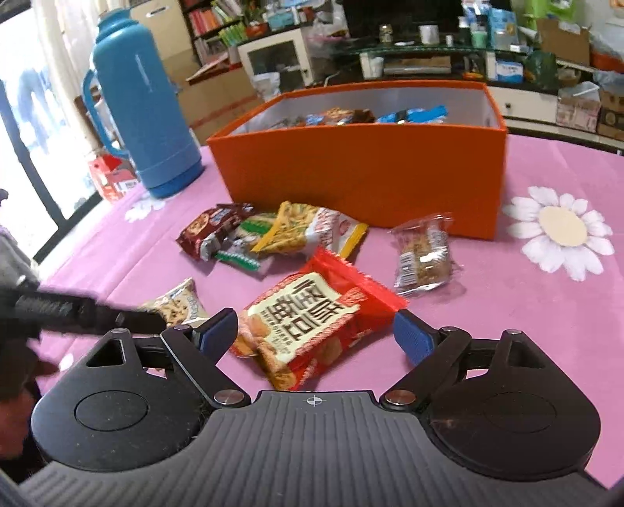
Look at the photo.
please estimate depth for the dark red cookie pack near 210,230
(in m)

Approximately 0.295 m.

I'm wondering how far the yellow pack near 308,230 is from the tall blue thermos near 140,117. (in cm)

Approximately 37.5 cm.

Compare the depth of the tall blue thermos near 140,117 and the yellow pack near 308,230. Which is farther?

The tall blue thermos.

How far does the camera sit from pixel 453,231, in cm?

Approximately 23.9 cm.

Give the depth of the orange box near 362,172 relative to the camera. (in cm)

Approximately 23.9 cm.

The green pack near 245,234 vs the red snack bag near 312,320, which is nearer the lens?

The red snack bag.

